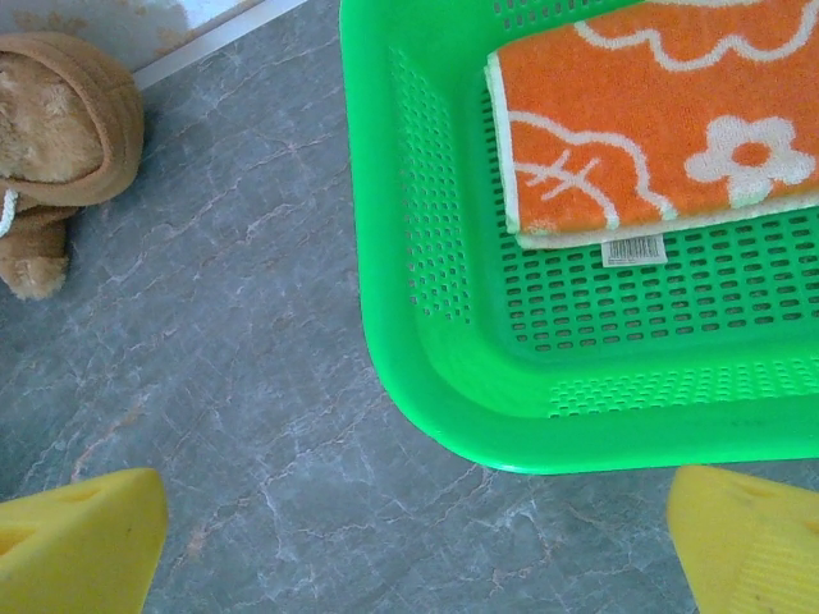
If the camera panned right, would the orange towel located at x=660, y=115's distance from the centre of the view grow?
no

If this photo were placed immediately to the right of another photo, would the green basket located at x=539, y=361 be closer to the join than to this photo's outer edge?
no

